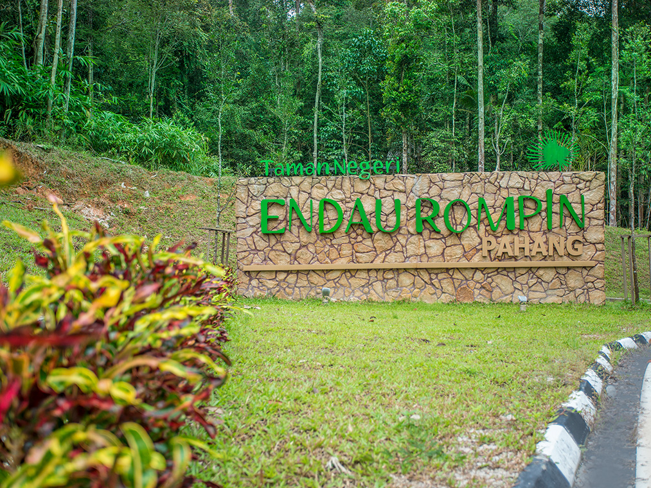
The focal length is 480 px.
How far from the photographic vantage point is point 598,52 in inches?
767

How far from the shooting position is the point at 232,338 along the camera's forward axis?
4.51 metres

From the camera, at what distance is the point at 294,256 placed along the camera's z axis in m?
9.23

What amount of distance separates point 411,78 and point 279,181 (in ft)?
37.5

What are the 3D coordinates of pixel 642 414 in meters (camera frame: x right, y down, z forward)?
(2.21, 1.19, 3.34)

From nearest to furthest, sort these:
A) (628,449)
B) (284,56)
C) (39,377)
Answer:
(39,377) → (628,449) → (284,56)

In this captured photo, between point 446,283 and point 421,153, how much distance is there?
1205 cm

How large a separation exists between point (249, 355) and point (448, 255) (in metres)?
5.80

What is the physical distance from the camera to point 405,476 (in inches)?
86.7

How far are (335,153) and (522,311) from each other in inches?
592

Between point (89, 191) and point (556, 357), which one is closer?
point (556, 357)

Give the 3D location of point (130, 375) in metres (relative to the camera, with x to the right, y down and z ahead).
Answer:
(-0.57, 0.39, 1.43)

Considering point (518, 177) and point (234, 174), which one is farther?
point (234, 174)

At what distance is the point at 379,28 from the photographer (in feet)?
69.0

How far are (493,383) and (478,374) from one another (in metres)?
0.18

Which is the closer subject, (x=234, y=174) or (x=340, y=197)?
(x=340, y=197)

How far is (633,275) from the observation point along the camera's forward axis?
8.68 meters

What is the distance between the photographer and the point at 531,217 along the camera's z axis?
346 inches

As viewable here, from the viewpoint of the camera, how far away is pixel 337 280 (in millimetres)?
9162

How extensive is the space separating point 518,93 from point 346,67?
7.20 metres

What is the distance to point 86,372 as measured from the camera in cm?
122

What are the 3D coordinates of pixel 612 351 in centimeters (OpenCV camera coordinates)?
(297, 112, 498)

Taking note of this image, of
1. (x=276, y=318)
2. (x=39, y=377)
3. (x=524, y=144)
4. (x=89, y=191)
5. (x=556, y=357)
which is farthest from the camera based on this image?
(x=524, y=144)
